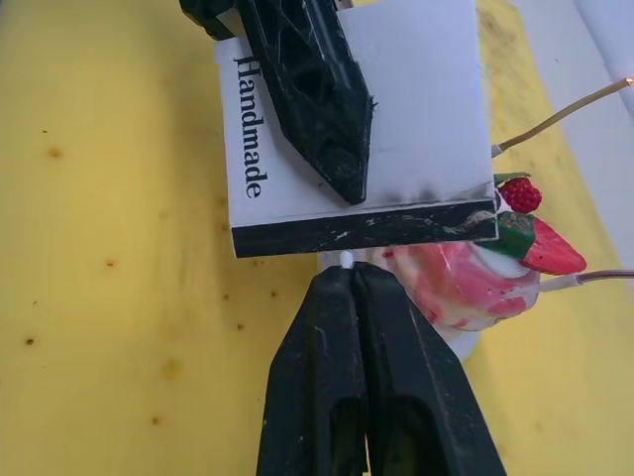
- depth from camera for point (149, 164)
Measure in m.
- Estimated at 0.191 m.
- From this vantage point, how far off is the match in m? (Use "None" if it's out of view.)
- Depth: 0.109 m.
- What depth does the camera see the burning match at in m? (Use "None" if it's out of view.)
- None
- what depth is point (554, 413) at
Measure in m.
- It's roughly 0.254 m from the lens.
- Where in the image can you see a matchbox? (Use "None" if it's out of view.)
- (416, 129)
